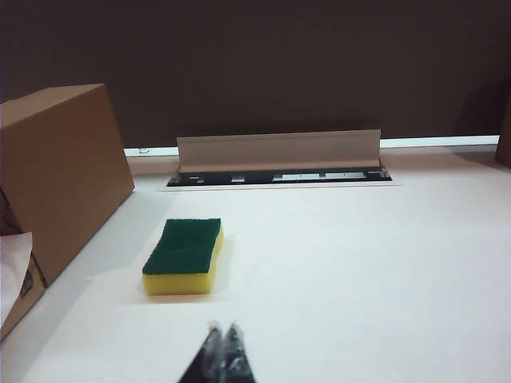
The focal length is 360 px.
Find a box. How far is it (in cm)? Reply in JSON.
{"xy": [66, 177], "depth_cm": 43.3}
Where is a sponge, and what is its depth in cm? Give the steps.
Position in the image: (180, 266)
Edges: (150, 256), (216, 256)
Size in pixels = 216 - 150 = 66 px
Real size: about 7.1 cm
Depth = focal length * real size / size in pixels = 360 * 7.1 / 66 = 38.7 cm
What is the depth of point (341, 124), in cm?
67.9
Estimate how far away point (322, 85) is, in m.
0.645
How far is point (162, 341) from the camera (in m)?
0.330
